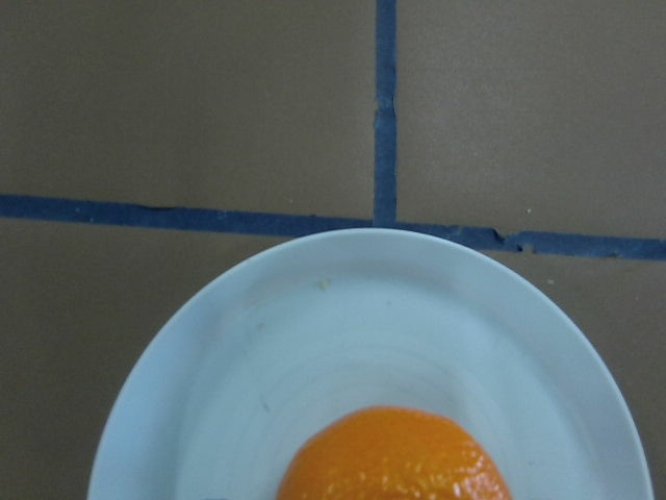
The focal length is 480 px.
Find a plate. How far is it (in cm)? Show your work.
Pixel: (209, 345)
Endpoints: (136, 364), (604, 364)
Apparent span = 604 - 136 = 468 px
Actual span ≈ 16.7 cm
Distance = focal length * actual span / apparent span = 480 * 16.7 / 468 = 17.1 cm
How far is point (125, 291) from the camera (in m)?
0.192
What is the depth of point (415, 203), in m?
0.207
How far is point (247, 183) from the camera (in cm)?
20.6
